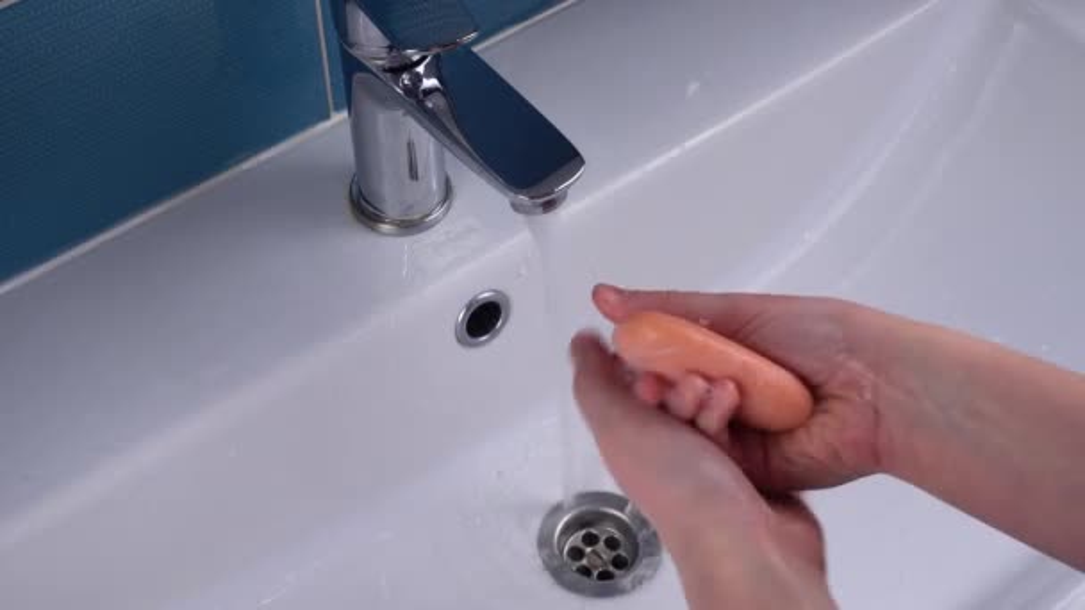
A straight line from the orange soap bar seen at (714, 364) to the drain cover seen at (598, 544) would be 18.3 cm long.
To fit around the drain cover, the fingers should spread 6.3 cm.
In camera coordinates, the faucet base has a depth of 95.3 cm.
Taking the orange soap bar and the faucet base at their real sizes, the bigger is the orange soap bar.
